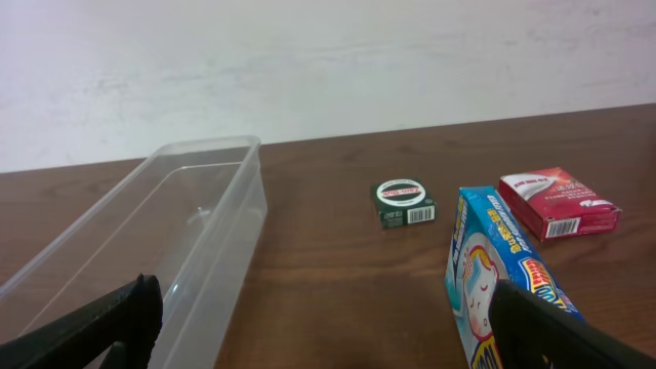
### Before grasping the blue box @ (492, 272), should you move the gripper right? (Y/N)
Y.

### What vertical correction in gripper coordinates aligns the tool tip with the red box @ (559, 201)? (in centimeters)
Down 8.0 centimeters.

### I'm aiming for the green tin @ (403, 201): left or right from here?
Right.

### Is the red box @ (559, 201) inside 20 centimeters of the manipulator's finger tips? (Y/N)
N.

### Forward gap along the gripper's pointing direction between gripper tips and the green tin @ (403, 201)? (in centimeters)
Approx. 26.1 centimeters.

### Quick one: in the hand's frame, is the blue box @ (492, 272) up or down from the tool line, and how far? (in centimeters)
Down 5.8 centimeters.

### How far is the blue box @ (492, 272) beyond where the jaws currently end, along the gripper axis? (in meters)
Approx. 0.085 meters.

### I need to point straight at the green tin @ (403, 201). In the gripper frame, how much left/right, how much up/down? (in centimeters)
Right 8.6 centimeters and down 10.3 centimeters.

